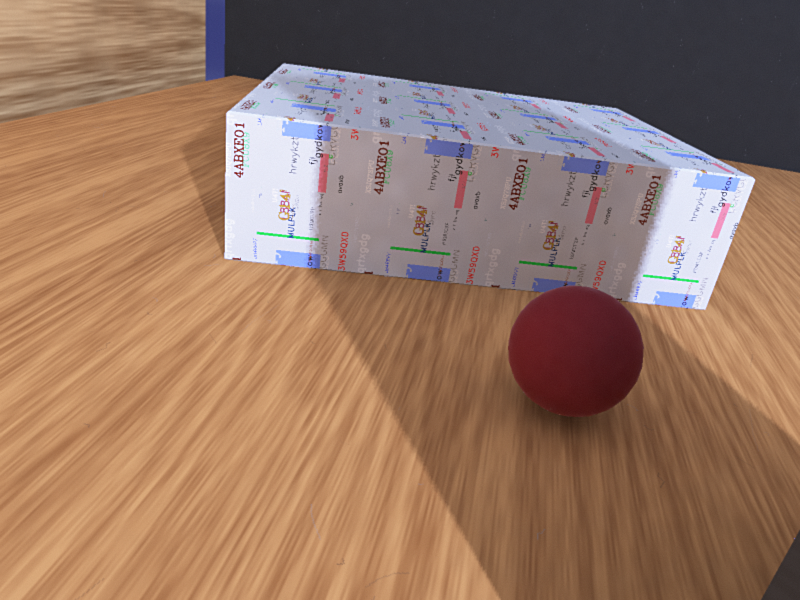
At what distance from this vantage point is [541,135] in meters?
0.283

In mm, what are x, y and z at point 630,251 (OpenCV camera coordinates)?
(99, -21, 273)

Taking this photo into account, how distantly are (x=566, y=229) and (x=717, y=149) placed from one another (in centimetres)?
47.0

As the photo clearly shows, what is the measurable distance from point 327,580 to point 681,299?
215mm

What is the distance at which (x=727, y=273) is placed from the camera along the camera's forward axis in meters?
0.337

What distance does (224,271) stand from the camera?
25.8 cm

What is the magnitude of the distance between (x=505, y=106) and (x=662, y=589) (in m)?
0.269

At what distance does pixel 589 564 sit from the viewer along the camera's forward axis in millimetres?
145

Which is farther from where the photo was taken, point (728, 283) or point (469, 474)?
point (728, 283)

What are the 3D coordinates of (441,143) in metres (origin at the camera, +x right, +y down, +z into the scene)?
(0.016, -0.061, 0.249)

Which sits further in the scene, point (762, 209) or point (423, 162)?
point (762, 209)

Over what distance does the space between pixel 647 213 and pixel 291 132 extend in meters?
0.149

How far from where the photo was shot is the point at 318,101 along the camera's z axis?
0.285 m

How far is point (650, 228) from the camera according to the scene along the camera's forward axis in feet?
0.881

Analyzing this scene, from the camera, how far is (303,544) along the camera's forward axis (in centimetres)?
14.0

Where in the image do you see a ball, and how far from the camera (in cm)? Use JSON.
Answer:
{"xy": [575, 351], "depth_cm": 17.5}

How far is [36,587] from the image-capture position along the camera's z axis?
122 mm

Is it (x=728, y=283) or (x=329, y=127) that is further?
(x=728, y=283)
